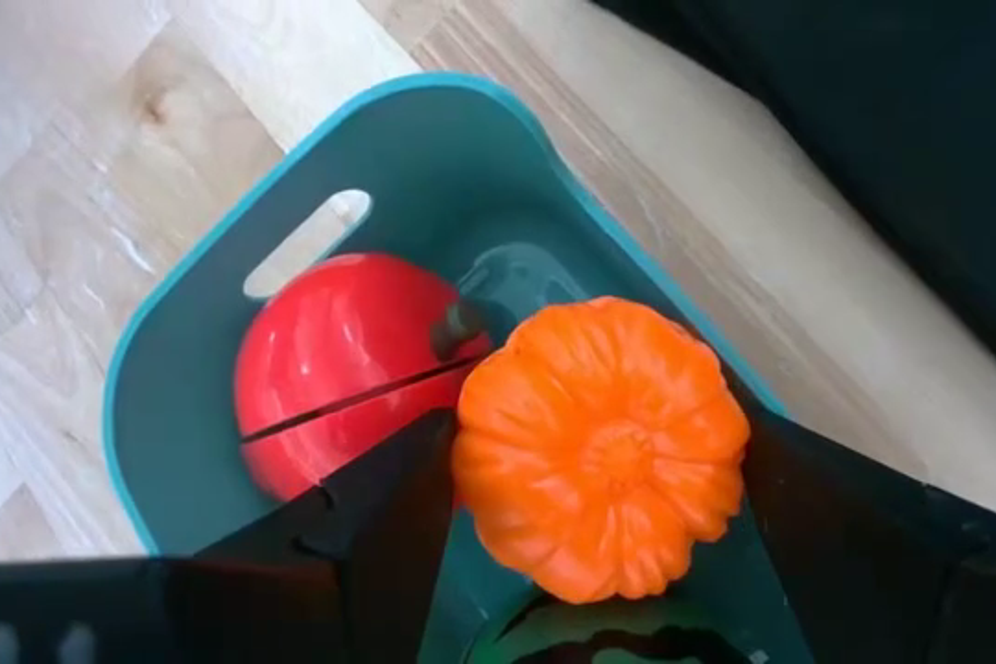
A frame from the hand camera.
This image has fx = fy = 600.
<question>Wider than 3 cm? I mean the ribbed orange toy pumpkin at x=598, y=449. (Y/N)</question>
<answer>Y.</answer>
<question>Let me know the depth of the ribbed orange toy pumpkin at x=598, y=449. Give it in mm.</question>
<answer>98</answer>
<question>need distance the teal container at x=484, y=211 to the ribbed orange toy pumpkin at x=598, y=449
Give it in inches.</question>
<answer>2.9</answer>
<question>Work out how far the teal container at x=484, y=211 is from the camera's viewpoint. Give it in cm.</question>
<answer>14.8</answer>
